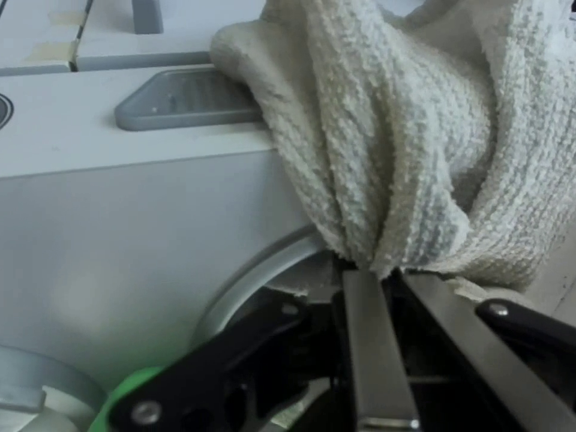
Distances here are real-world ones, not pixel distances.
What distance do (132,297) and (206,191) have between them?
0.05 meters

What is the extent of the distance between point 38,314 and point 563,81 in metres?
0.20

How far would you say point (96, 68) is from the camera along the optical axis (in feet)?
0.64

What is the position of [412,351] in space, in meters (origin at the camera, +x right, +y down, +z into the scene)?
(0.036, 0.040, 0.129)

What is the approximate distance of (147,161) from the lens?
0.13 metres

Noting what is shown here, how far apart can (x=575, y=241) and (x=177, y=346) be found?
189mm

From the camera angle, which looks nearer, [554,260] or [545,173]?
[545,173]

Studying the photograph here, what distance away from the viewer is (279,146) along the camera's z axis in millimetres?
140

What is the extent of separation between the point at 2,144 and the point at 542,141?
0.587 feet

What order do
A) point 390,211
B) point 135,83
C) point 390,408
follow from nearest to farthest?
1. point 390,408
2. point 390,211
3. point 135,83

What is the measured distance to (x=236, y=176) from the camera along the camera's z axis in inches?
5.57

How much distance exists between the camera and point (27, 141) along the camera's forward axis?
14.2 centimetres

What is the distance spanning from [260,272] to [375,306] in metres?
0.06

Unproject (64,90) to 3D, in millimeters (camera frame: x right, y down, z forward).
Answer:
(-88, -49, 172)

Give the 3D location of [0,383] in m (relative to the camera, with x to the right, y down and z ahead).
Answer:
(-0.101, 0.059, 0.154)

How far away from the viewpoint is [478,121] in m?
0.15

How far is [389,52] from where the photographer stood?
131 millimetres

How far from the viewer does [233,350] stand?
0.328ft

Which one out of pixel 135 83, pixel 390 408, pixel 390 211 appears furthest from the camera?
pixel 135 83

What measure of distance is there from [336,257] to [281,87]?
0.06 m

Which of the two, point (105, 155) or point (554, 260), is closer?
point (105, 155)

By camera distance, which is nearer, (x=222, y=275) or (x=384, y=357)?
(x=384, y=357)

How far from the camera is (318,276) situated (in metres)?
0.17
